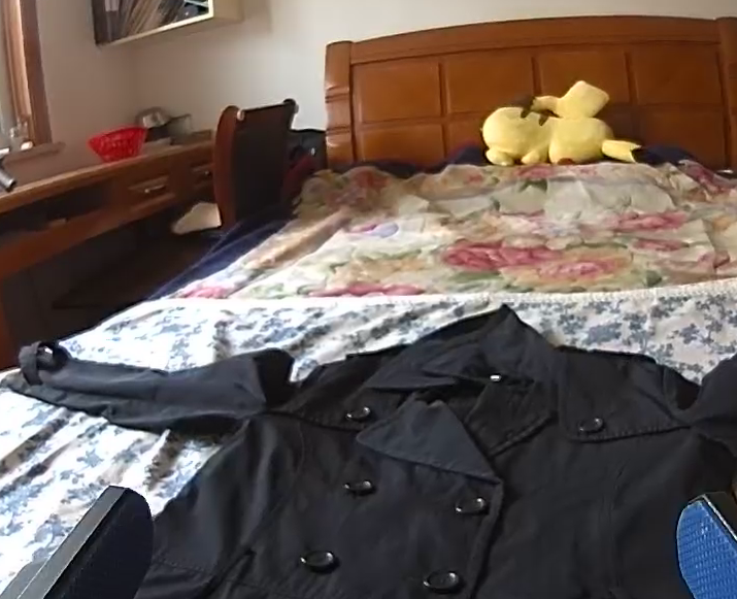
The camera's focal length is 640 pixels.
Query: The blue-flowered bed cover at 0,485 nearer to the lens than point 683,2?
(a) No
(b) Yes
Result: (b)
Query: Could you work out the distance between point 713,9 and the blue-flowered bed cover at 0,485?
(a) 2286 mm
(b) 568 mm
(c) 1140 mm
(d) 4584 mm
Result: (a)
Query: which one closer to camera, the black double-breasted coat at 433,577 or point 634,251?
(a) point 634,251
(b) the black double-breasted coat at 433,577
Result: (b)
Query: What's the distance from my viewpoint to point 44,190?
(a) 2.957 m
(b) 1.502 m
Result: (b)
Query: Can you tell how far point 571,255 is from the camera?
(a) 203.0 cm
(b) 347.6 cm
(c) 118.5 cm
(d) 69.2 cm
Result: (c)
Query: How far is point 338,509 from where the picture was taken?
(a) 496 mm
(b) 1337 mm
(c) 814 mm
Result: (a)
